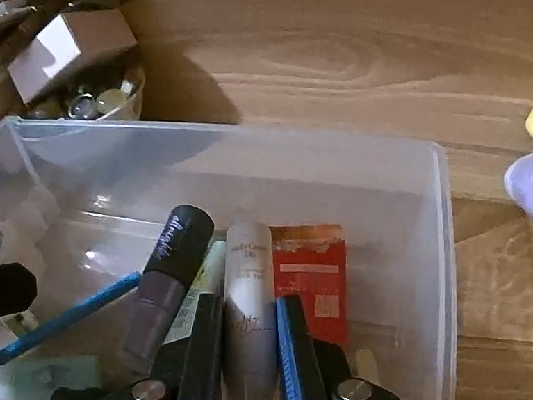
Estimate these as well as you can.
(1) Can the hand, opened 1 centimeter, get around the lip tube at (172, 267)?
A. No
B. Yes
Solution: A
